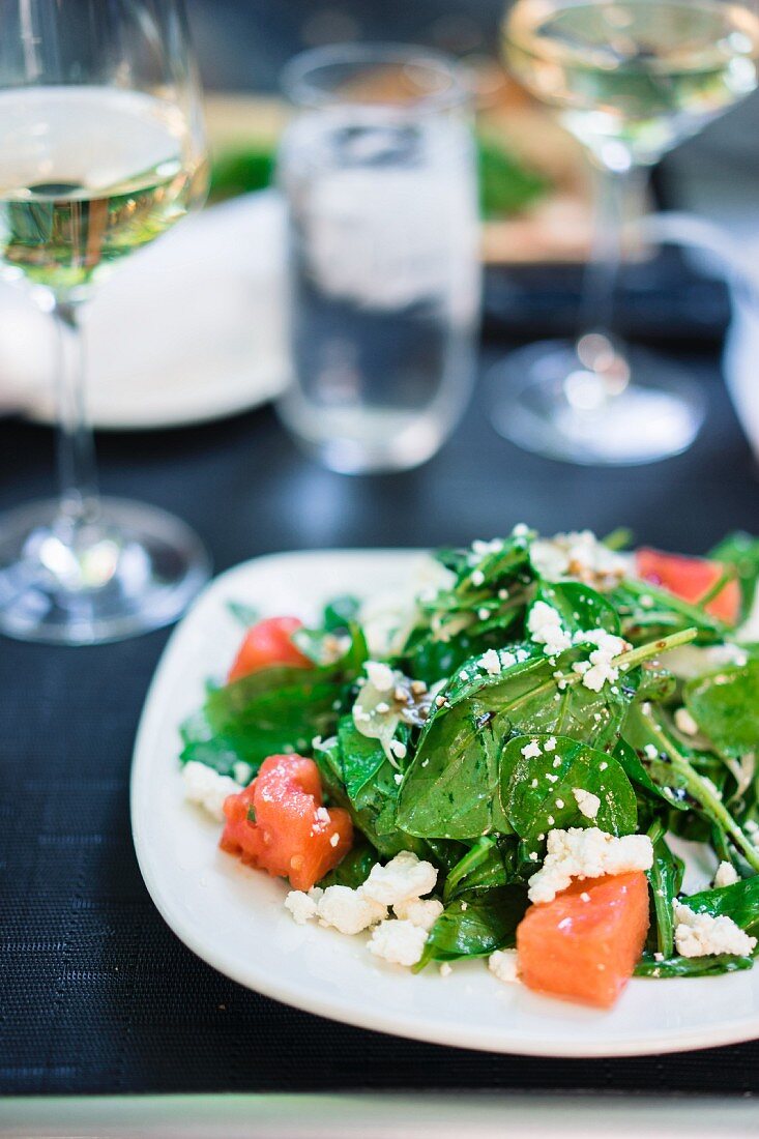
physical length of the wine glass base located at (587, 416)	73 mm
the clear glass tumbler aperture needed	59 mm
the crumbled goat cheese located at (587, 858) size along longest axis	27 mm
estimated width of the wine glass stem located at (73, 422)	8 mm
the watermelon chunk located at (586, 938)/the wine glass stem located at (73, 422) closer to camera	The watermelon chunk
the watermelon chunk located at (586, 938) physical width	23 mm
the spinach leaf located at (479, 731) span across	34 mm
